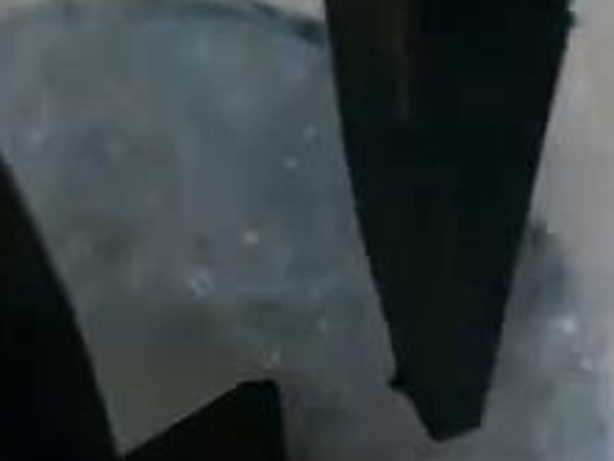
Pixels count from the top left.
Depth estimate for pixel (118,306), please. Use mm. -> It's 114 mm away.
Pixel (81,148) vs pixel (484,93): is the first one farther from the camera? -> yes
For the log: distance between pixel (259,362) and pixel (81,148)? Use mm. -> Around 37 mm, point to point.
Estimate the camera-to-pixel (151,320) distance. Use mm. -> Roughly 112 mm from the viewpoint.
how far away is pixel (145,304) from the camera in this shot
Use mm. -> Its depth is about 113 mm.
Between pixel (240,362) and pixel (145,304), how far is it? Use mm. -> Around 14 mm, point to point.
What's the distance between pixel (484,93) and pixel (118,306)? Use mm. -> They're about 73 mm apart.
